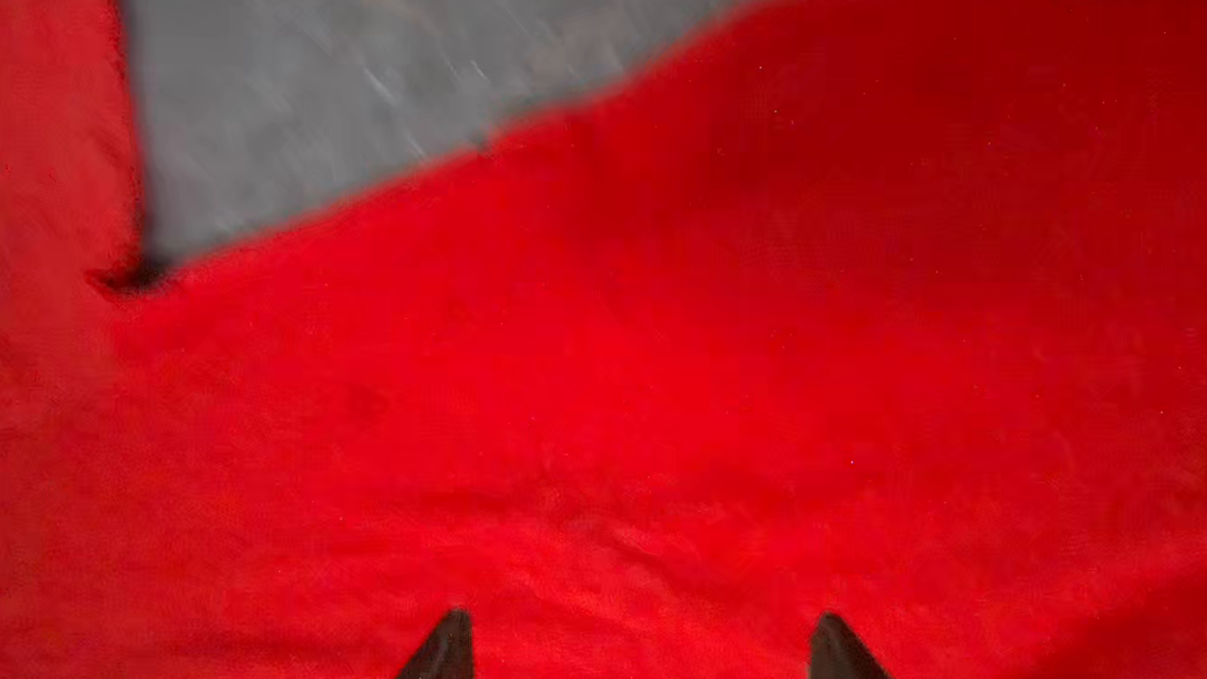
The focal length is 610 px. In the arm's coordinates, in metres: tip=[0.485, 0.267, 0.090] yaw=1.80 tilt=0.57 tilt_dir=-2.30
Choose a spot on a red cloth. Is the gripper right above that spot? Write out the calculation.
Red cloth: pixel (962, 318)
Where the gripper would land: (738, 485)
Gap right in the image ~ 0.054 m
Gap up in the image ~ 0.043 m
Image right, in the arm's axes = (cos(yaw), sin(yaw)) = (cos(1.80), sin(1.80)) = (-0.227, 0.974)
Image up, in the arm's axes = (-sin(yaw), cos(yaw)) = (-0.974, -0.227)
Move = gap right * image right + gap up * image up = 0.054 * (-0.227, 0.974) + 0.043 * (-0.974, -0.227) = (-0.054, 0.043) m
New position = tip + move = (0.485, 0.267) + (-0.054, 0.043) = (0.431, 0.310) m
Length of the move = sqrt((-0.054)**2 + 0.043**2) = 0.069 m
Lined up (within 0.02 m)? 0.069 >= 0.02, so no
